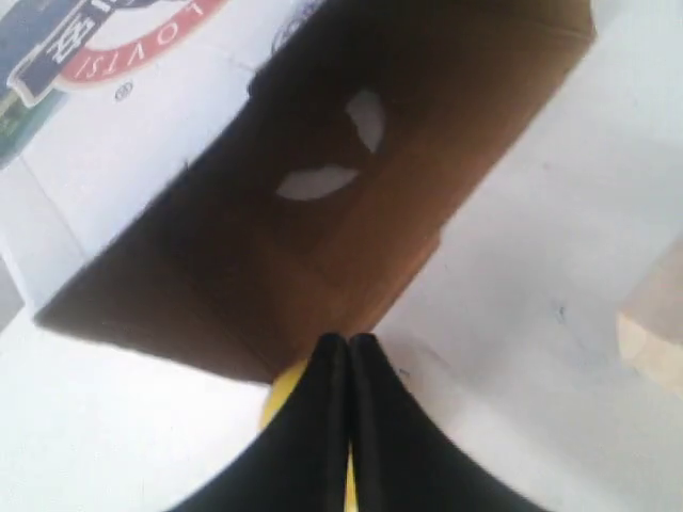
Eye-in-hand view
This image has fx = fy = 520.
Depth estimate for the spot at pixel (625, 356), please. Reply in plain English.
Estimated at 0.190 m.
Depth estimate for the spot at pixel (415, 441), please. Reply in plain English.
Estimated at 0.075 m.
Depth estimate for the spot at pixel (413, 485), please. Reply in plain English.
Estimated at 0.064 m.
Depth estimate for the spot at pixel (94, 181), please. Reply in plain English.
Estimated at 0.175 m.
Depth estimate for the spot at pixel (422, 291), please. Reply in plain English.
Estimated at 0.252 m.
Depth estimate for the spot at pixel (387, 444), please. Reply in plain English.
Estimated at 0.074 m.
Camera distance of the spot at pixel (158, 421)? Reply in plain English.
0.288 m or so.
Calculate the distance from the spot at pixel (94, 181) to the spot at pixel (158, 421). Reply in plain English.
Somewhere around 0.166 m.
